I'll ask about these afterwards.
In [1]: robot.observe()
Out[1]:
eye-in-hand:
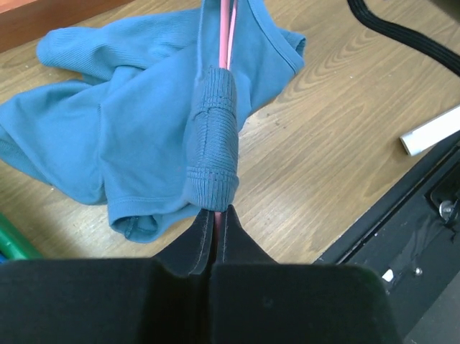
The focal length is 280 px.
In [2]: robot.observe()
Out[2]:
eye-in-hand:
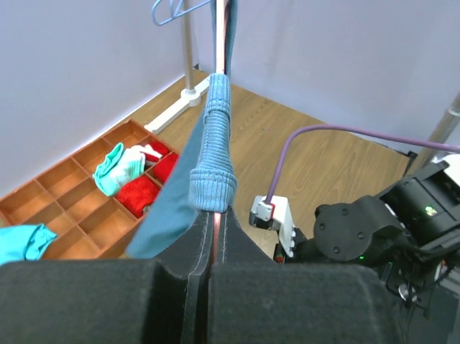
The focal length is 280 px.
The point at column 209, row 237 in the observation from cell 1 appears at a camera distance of 3.9 inches.
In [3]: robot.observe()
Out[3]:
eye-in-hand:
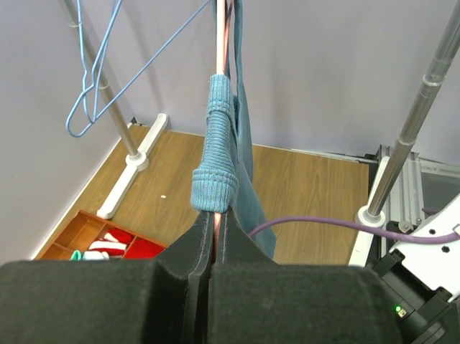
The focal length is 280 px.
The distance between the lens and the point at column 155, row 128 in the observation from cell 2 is 29.1 inches.
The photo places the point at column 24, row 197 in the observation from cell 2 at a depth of 23.8 inches.
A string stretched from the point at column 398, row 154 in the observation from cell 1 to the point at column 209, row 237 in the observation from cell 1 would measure 15.4 inches.
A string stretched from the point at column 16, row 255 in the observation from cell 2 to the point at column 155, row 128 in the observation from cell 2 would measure 15.9 inches.
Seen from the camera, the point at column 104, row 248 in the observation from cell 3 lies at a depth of 22.7 inches.
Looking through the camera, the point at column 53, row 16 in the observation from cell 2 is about 21.3 inches away.
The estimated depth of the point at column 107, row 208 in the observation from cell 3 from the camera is 26.6 inches.
